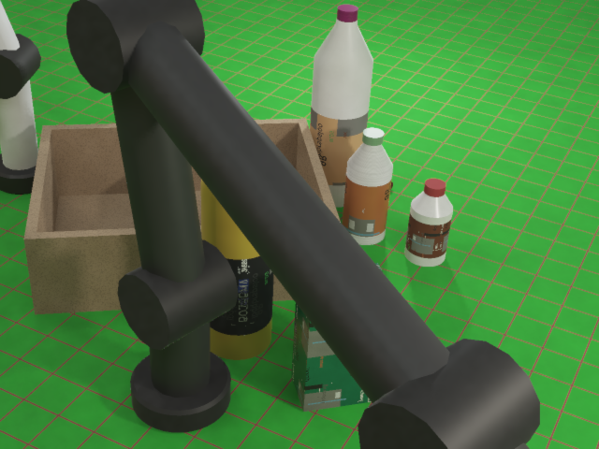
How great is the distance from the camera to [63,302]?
47.60 inches

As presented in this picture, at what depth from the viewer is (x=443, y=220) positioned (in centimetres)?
130.2

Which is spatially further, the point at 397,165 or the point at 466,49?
the point at 466,49

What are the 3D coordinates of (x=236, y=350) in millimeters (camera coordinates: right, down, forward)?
(-78, 156, 1150)

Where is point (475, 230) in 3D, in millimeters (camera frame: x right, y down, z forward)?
(271, 9, 1428)

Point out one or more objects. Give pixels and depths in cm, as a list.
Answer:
- bottle (429,225): 130.4 cm

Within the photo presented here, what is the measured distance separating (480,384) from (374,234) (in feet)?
2.46

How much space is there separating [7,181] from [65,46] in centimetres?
58.3

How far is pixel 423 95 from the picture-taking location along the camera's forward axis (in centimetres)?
181.6

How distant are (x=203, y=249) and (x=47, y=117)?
0.78 metres

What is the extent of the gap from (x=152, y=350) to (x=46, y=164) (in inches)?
15.63

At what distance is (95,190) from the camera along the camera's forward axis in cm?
145.2

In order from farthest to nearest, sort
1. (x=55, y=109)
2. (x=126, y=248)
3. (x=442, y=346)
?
(x=55, y=109)
(x=126, y=248)
(x=442, y=346)

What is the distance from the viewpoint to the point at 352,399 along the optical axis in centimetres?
109.8

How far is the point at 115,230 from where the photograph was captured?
117.2cm

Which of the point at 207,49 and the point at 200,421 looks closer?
the point at 200,421

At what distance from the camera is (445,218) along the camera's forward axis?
51.25 inches

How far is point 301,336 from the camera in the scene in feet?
3.47
